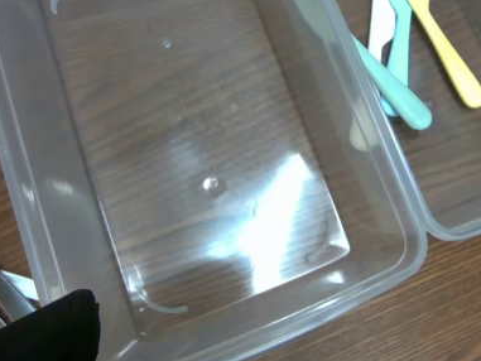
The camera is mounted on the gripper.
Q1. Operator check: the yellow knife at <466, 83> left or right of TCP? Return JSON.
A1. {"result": "right"}

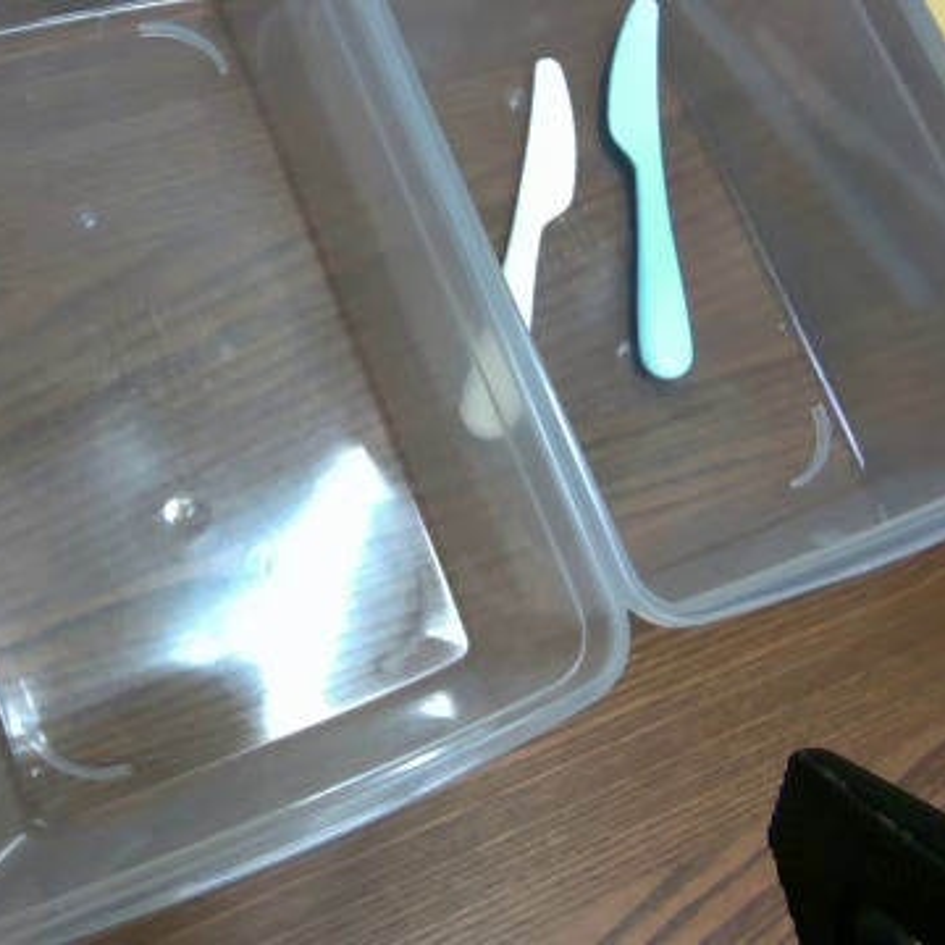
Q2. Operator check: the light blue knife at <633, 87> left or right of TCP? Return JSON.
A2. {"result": "right"}

